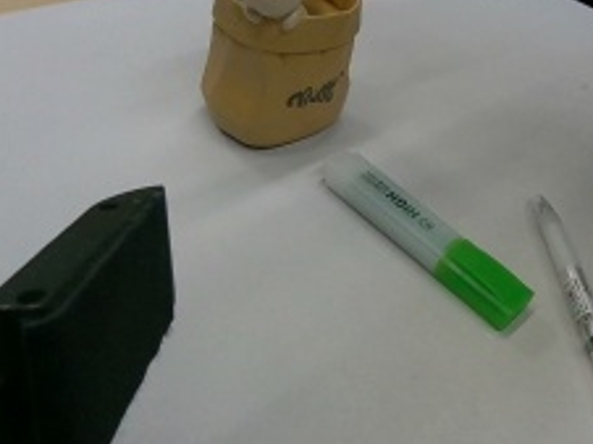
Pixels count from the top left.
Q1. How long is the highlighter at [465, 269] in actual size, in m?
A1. 0.121 m.

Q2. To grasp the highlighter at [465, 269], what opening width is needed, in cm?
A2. 2.2 cm.

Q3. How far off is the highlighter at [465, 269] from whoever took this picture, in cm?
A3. 25.6 cm.

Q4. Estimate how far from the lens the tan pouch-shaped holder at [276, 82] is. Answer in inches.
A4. 11.5 in.

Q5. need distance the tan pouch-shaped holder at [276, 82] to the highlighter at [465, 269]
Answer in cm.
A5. 13.1 cm.

